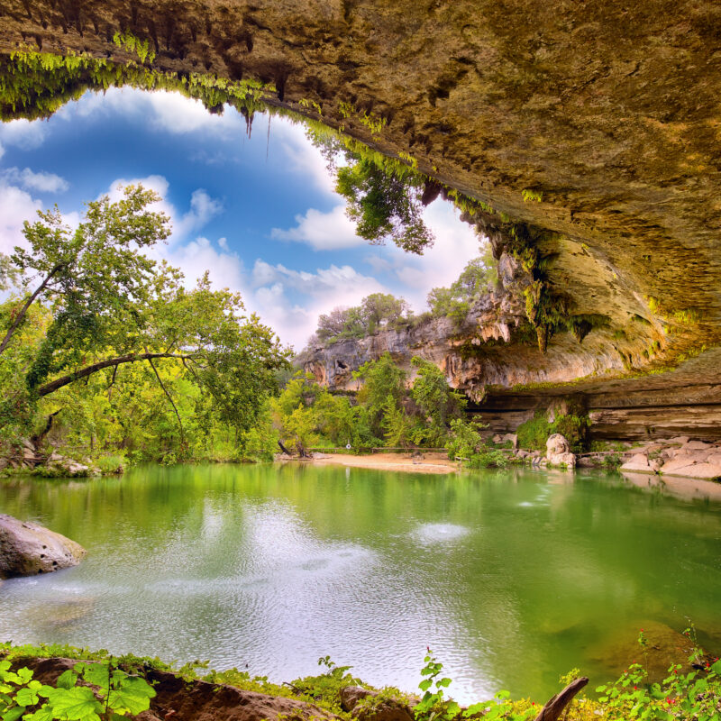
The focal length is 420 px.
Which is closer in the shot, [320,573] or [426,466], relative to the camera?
[320,573]

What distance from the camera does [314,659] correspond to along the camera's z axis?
4.06m

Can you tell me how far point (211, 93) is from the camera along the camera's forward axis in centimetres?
315

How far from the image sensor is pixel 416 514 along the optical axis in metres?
10.7

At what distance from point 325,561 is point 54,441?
14.9 m

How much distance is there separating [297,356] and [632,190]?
34.2 m

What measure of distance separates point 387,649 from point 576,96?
4.85m

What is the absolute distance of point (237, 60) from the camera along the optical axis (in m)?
2.24

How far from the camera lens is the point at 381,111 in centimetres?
261

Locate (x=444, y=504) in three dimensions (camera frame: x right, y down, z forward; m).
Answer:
(2.40, 4.10, 11.96)

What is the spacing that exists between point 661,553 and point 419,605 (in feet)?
16.2

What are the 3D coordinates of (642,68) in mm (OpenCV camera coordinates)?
(1409, -1458, 2100)

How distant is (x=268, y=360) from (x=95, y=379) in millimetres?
3754

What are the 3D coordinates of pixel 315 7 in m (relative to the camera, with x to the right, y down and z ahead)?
(-0.20, -1.56, 1.85)

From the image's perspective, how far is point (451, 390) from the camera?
2572cm

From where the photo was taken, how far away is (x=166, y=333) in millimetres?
7785

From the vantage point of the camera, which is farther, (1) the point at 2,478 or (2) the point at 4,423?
(1) the point at 2,478

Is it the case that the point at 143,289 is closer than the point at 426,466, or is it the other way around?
the point at 143,289

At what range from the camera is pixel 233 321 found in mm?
7934

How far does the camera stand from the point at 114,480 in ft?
53.3

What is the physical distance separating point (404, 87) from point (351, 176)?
5.77 metres

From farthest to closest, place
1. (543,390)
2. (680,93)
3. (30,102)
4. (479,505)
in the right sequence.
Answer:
(543,390) → (479,505) → (30,102) → (680,93)

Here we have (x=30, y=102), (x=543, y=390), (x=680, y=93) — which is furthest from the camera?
(x=543, y=390)
